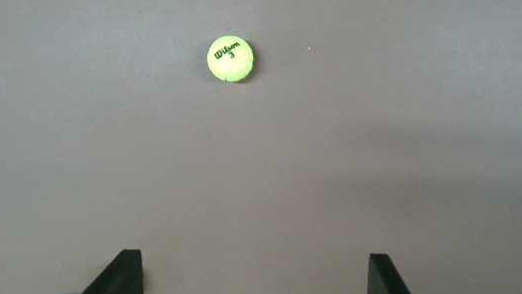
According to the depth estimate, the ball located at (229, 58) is 56.0 cm from the camera.
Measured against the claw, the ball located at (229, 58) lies left.
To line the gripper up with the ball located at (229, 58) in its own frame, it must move 13.1 cm up.
